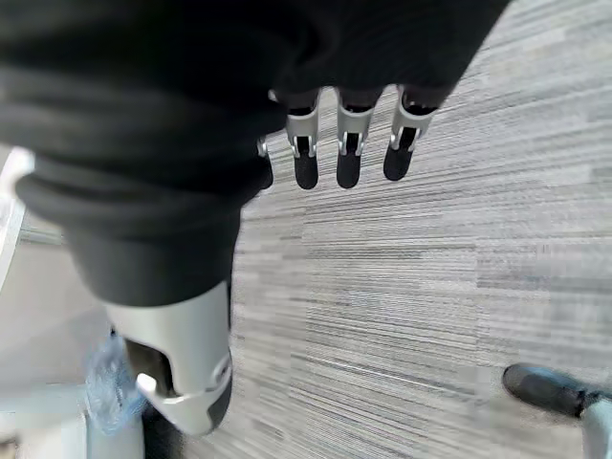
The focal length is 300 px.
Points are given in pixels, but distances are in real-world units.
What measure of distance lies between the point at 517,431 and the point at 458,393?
8.9 cm

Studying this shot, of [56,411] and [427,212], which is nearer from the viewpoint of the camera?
[427,212]

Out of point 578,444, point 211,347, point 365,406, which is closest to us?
point 211,347

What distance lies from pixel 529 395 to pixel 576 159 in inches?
14.15

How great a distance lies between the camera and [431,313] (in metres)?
0.55

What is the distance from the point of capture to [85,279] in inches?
2.46

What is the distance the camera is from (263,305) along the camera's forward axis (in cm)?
81.2

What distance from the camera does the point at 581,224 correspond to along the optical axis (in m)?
0.44

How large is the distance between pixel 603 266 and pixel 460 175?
0.24 m

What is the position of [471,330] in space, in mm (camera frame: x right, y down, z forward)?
(302, 145, 509)

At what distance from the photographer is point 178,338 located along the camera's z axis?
72 mm

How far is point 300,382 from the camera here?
2.313ft

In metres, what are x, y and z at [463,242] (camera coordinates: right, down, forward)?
(0.302, -0.003, 0.533)

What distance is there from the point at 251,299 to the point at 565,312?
0.66 m

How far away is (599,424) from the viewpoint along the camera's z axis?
13.70 inches

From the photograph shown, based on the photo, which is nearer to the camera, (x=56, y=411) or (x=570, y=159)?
(x=570, y=159)

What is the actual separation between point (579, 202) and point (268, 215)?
0.64 m

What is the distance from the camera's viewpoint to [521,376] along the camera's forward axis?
0.45 m

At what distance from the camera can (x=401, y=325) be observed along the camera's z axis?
0.58m

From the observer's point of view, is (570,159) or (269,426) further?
(269,426)

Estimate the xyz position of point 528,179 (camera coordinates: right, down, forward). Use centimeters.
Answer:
(38.0, -10.4, 48.6)

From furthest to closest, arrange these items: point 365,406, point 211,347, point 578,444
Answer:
point 365,406, point 578,444, point 211,347

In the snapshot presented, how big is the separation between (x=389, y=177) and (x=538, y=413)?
491mm
